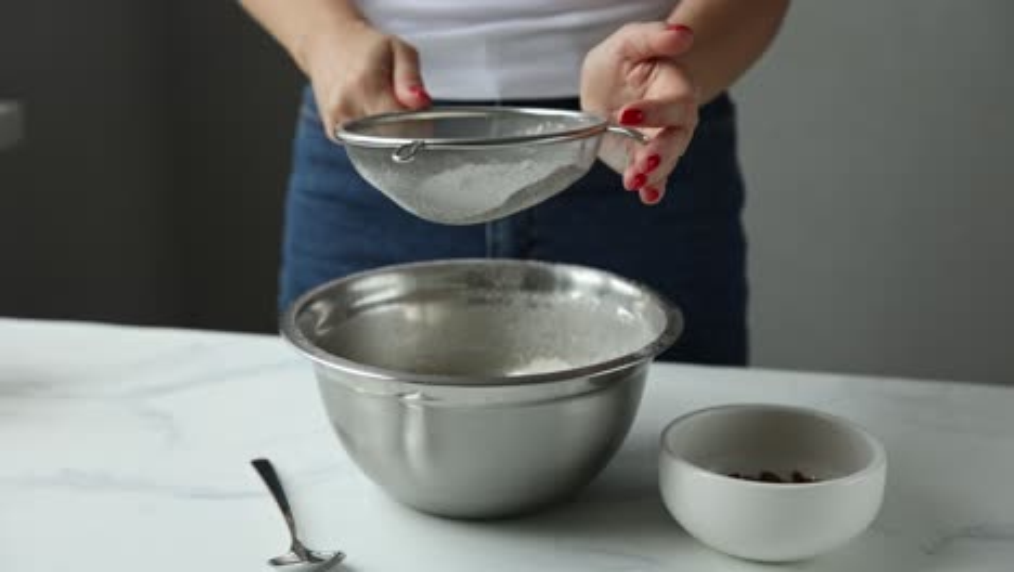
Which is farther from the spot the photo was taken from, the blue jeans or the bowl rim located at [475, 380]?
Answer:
The blue jeans
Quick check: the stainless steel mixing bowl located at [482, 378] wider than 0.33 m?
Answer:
No
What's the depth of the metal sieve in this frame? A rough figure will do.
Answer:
1.3 m
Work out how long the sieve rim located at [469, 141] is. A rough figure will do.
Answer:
0.2 m
